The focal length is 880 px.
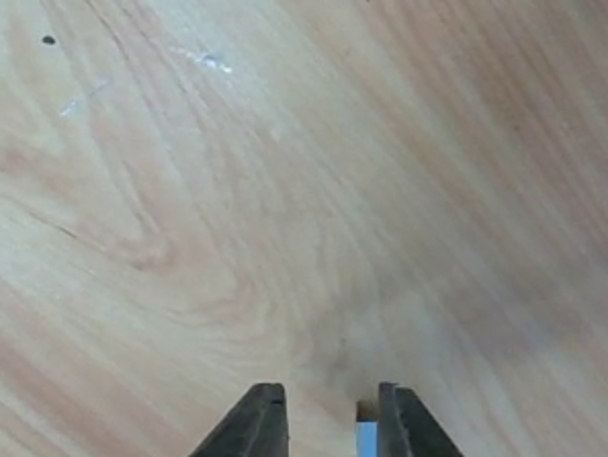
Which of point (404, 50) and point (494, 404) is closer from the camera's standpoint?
point (404, 50)

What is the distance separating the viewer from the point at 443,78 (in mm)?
133

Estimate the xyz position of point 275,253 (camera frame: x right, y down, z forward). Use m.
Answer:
(-0.005, 0.004, 0.152)

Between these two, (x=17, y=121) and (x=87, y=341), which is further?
(x=87, y=341)

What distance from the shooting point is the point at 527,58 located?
130 millimetres

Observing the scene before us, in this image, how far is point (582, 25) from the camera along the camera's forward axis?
0.126 meters

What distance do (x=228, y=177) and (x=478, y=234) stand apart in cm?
4.2

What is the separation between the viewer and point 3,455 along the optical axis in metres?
0.185

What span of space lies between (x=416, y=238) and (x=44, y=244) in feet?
0.212

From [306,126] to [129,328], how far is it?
54mm

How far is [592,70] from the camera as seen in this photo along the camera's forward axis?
130 mm

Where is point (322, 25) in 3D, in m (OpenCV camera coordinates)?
(0.003, -0.029, 0.130)

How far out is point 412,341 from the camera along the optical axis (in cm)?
16.0

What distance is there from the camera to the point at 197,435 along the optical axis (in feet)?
0.582

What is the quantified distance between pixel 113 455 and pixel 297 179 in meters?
0.078

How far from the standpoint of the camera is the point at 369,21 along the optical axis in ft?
0.423

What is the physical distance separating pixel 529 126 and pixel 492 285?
1.19 inches

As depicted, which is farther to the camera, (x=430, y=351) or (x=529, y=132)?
(x=430, y=351)

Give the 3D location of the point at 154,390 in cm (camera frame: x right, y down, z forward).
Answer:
(-2.9, 3.2, 17.1)

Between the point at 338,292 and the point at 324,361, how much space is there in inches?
0.65

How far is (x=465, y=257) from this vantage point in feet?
0.488
